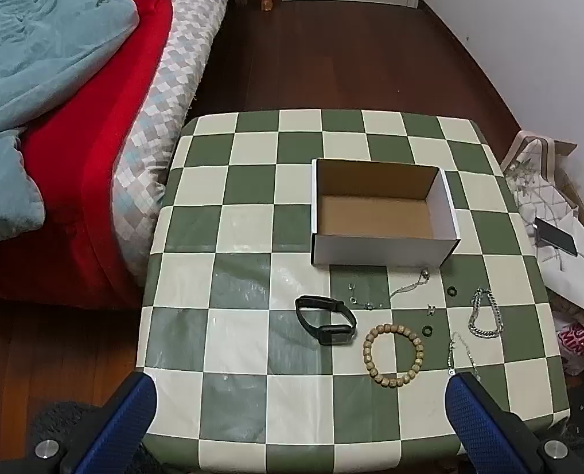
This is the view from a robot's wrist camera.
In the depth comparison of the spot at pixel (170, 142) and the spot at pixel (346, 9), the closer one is the spot at pixel (170, 142).
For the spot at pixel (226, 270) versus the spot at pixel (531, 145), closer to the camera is the spot at pixel (226, 270).
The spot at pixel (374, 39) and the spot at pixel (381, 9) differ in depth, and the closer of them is the spot at pixel (374, 39).
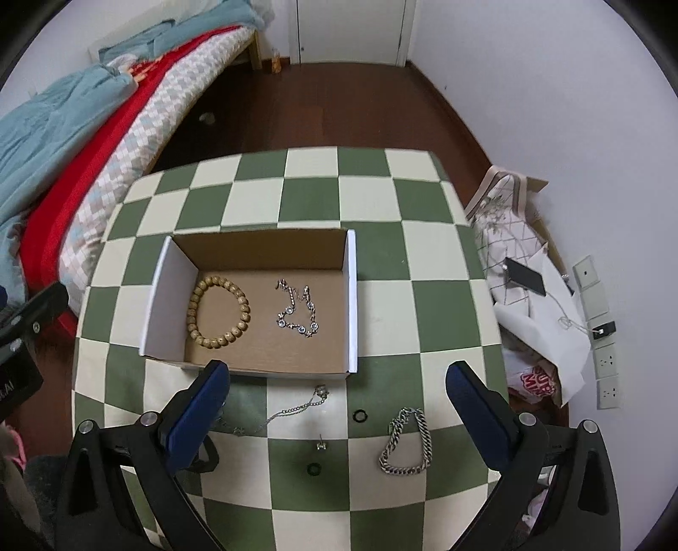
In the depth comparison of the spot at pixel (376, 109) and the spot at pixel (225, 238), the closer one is the spot at pixel (225, 238).
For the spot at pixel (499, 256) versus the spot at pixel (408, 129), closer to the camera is the spot at pixel (499, 256).
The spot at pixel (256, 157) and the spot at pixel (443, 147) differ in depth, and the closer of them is the spot at pixel (256, 157).
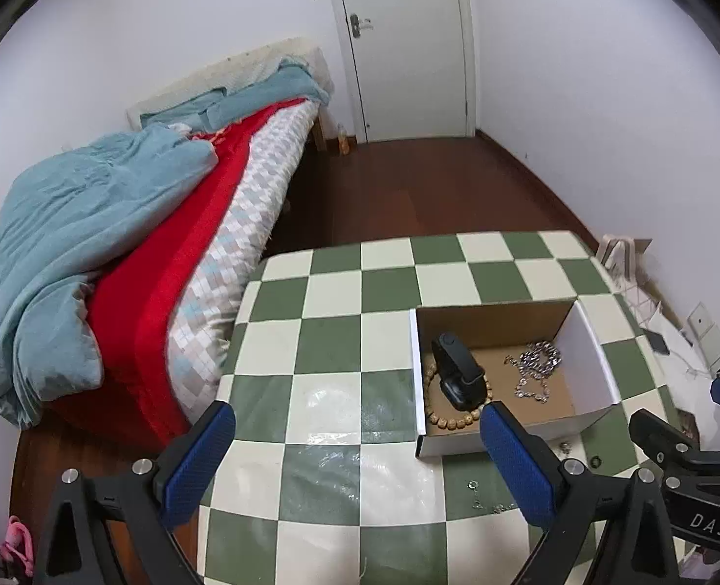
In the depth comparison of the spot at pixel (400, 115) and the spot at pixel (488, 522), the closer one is the spot at pixel (488, 522).
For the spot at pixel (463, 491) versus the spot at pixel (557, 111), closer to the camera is the spot at pixel (463, 491).
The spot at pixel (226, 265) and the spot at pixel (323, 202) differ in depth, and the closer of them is the spot at pixel (226, 265).
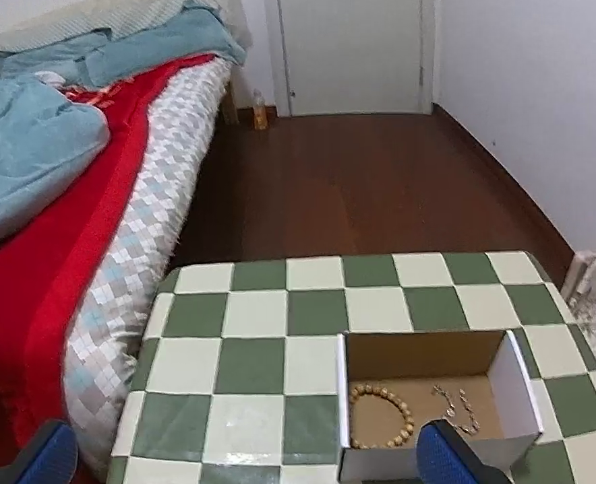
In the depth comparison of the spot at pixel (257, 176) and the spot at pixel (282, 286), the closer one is the spot at pixel (282, 286).
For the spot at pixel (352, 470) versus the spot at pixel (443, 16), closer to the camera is the spot at pixel (352, 470).
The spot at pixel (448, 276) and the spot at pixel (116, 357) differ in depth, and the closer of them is the spot at pixel (116, 357).
